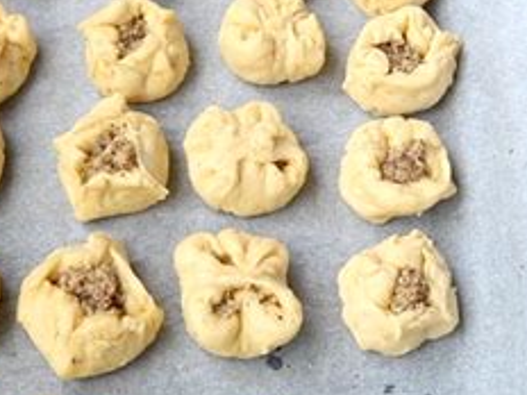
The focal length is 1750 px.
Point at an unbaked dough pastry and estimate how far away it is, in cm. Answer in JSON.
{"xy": [87, 309], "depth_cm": 79.3}
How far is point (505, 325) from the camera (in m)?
0.81
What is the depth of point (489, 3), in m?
0.88
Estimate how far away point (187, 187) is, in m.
0.85
